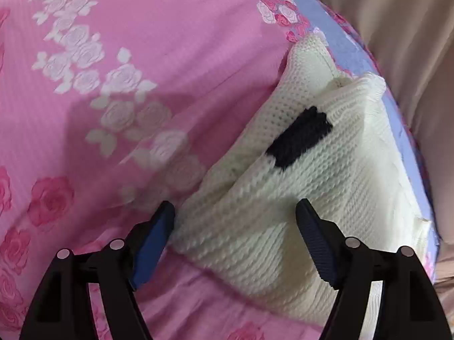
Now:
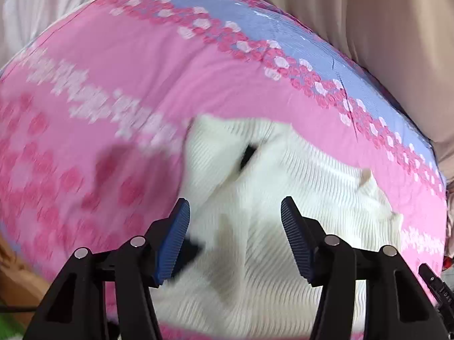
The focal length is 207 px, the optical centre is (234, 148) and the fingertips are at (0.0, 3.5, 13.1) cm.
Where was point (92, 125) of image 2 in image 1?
[60, 94]
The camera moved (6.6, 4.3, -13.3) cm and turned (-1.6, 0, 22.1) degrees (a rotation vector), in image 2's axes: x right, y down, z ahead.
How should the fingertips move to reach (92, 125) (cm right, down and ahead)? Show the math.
Same point in image 1: (60, 94)
Lens distortion: too large to triangulate
Depth ≈ 23.3 cm
Right of the camera ≈ -19.4 cm
Down from the camera ≈ -3.2 cm
From the fingertips = (right, down, depth) − fingertips = (-19.4, -3.2, 23.3) − (0.0, 3.5, 13.1) = (-19.4, -6.7, 10.2) cm
Between the fingers? no
